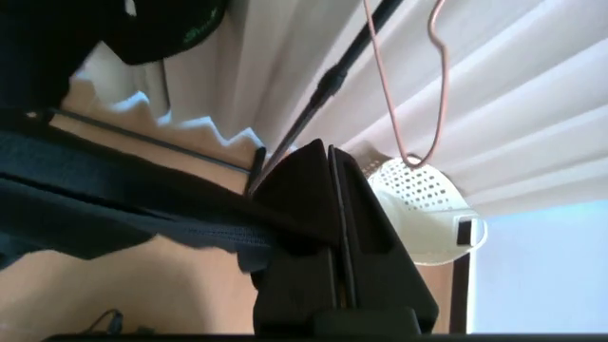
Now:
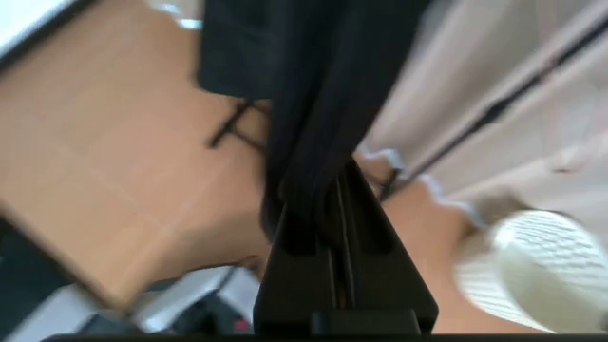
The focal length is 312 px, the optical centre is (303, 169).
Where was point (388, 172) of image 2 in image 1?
[253, 153]
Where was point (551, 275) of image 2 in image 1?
[415, 208]
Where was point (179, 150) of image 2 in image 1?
out of view
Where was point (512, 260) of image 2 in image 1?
[384, 204]
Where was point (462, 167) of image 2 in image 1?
[321, 134]
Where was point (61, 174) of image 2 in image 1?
out of view
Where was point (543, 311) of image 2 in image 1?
[416, 242]
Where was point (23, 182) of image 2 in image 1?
out of view
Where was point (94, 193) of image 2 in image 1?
out of view
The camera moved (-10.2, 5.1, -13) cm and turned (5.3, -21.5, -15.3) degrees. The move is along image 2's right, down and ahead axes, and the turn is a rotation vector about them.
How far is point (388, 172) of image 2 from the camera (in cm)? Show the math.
In image 1: (253, 153)
Lens distortion: small
With the camera's turn undone = (253, 153) rotated by (-5.3, 21.5, 15.3) degrees = (372, 185)
Disparity in x = 372 - 388 = -16 px
Pixels from centre = 372 - 303 = 69 px
Depth = (focal length * move right - pixels from centre * move ahead) / disparity = (312 * (-10.2) - 69 * (-13)) / (-16) = (-3182.4 - (-897)) / (-16) = -2285.4 / (-16) = 142.8 cm
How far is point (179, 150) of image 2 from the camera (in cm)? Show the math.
In image 1: out of view, so can't triangulate
Estimated depth: about 138.4 cm
